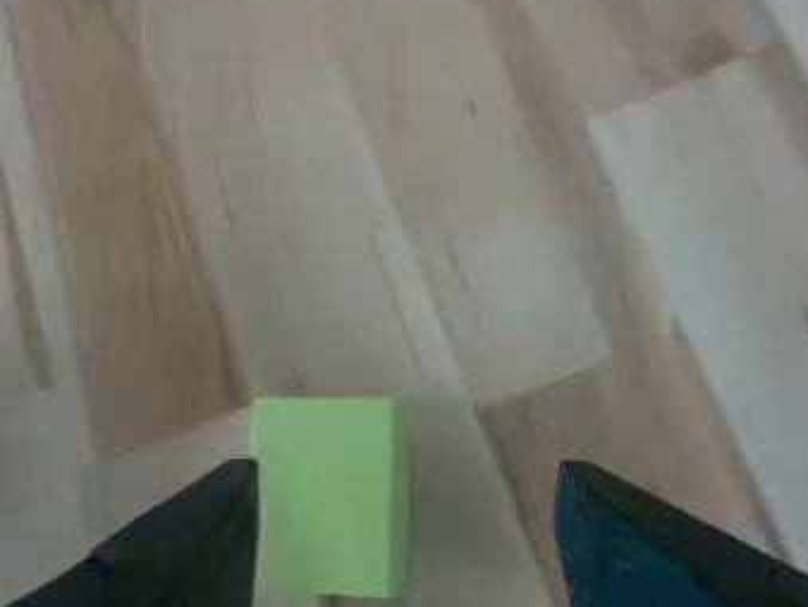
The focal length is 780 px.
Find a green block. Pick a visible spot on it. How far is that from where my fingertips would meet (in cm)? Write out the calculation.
Where the fingertips would meet: pixel (421, 501), depth ≈ 11.0 cm
Green block: pixel (331, 443), depth ≈ 14.7 cm
Ahead = object depth - fingertip depth = 14.7 - 11.0 = 3.7 cm
Right of the fingertips ≈ -1.4 cm
Down from the fingertips ≈ -0.4 cm
Total distance = sqrt(ahead^2 + right^2 + down^2) = sqrt(3.7^2 + (-1.4)^2 + (-0.4)^2) = 4.0 cm
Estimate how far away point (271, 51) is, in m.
0.189
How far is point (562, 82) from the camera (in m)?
0.170
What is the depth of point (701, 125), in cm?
16.2
